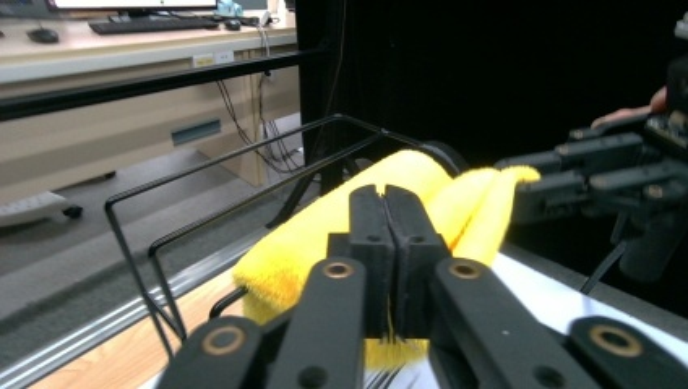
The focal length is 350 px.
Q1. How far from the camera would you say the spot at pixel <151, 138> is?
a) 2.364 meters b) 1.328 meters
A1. b

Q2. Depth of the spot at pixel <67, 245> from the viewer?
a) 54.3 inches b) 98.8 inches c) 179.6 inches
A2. a

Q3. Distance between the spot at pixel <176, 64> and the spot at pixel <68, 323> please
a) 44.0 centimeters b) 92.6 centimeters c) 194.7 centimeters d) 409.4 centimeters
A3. b

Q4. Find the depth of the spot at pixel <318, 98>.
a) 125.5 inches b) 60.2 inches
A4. b

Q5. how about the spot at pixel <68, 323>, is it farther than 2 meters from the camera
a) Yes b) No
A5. b

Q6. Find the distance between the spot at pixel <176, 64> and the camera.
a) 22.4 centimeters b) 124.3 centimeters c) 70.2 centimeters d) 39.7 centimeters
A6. b

